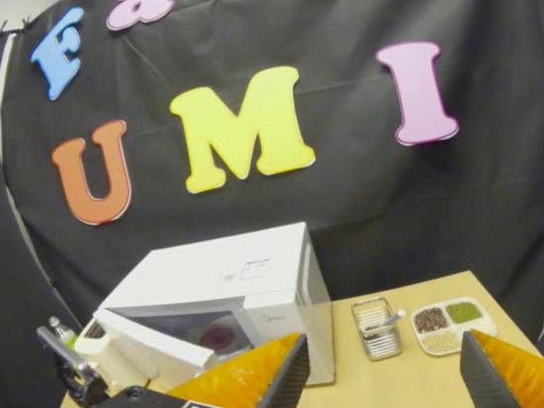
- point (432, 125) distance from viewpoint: 70.2 centimetres
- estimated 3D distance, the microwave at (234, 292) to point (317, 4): 80.2 centimetres
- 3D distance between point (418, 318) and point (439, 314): 4.9 centimetres
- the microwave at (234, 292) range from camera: 50.8 centimetres
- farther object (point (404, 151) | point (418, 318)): point (404, 151)
